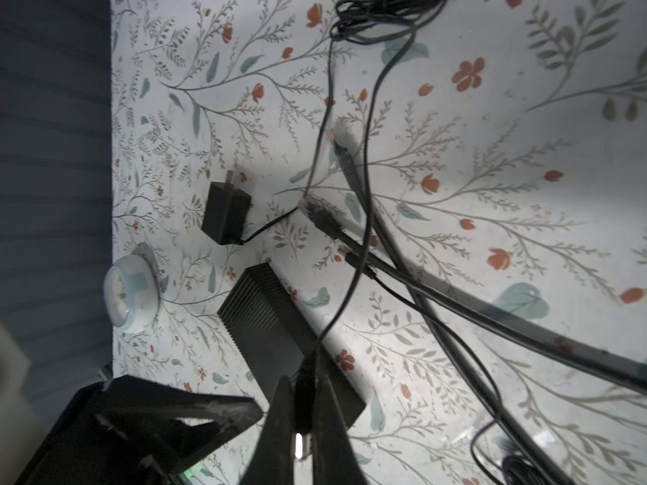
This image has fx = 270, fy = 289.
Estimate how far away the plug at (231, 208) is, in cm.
25.7
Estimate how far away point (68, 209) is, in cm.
48.1
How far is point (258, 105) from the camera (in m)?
0.25
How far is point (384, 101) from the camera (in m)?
0.19
